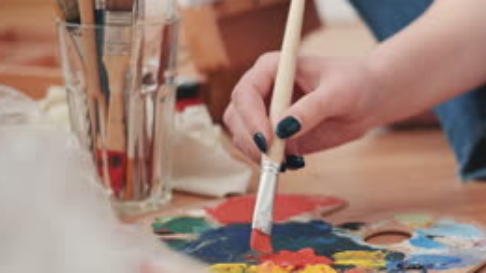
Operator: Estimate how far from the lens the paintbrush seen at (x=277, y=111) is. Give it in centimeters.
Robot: 117.0
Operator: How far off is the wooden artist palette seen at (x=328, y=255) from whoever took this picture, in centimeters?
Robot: 116.8
